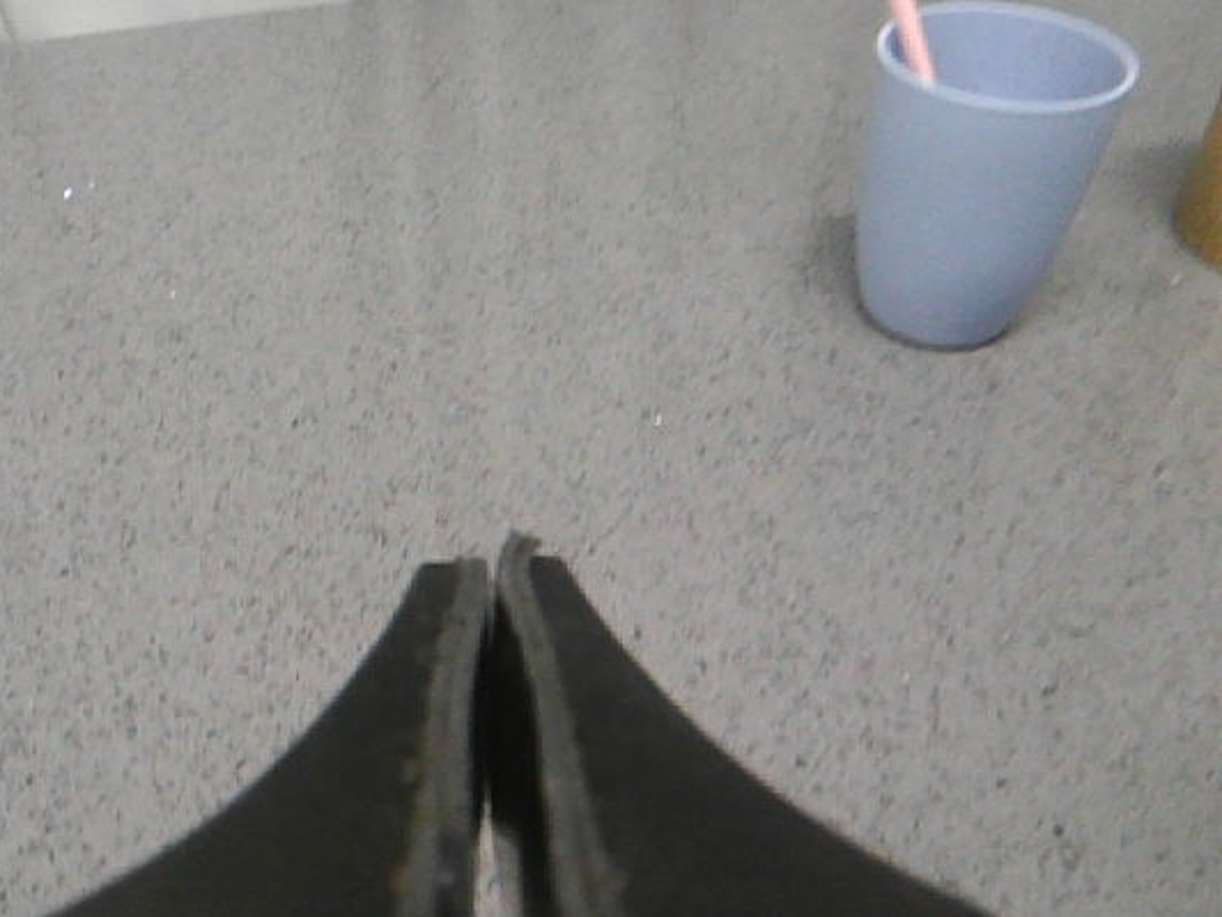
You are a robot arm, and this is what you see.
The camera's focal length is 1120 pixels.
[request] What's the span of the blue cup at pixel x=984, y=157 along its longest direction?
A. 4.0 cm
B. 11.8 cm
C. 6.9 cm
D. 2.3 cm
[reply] B. 11.8 cm
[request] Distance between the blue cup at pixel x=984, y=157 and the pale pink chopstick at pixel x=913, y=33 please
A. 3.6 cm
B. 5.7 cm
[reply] B. 5.7 cm
